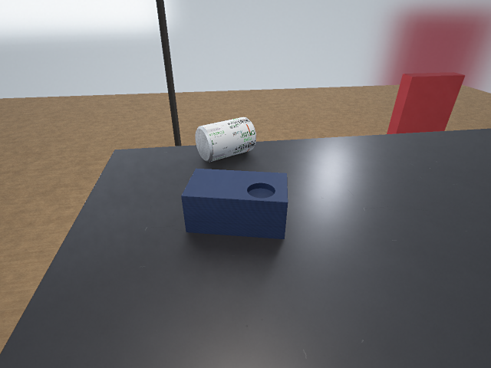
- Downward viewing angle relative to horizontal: 31°
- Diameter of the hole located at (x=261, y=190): 3.8cm
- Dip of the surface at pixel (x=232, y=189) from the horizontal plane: 0°
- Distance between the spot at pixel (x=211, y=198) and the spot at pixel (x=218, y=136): 21.5cm
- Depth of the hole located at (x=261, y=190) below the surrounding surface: 0.9cm
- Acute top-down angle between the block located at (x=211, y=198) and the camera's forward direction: 84°
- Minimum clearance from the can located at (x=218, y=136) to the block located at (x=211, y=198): 11.9cm
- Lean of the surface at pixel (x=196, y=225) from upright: 0°
